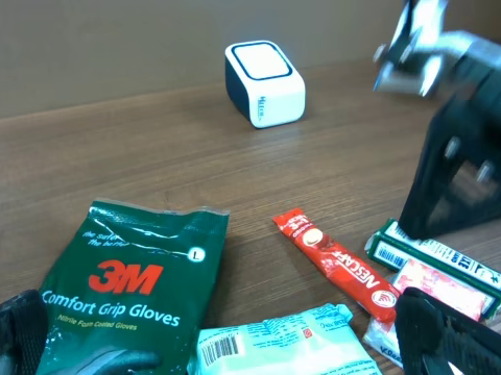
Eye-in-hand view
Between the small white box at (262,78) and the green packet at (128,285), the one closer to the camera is the green packet.
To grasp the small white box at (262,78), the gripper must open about 0.11 meters.
